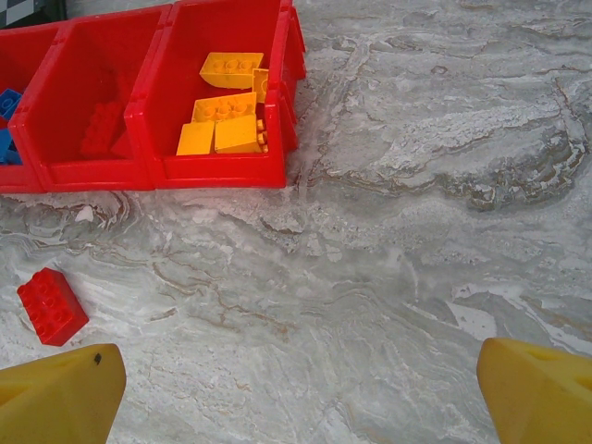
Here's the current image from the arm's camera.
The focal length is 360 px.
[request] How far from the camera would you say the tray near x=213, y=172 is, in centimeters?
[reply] 29.8 cm
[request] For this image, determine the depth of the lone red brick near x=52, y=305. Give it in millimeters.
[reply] 301 mm
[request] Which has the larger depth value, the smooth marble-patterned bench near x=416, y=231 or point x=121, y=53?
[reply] point x=121, y=53
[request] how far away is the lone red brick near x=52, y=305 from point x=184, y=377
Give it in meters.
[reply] 0.134 m
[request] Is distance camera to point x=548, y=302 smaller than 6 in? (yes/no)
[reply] no
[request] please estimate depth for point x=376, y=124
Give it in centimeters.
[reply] 33.1 cm
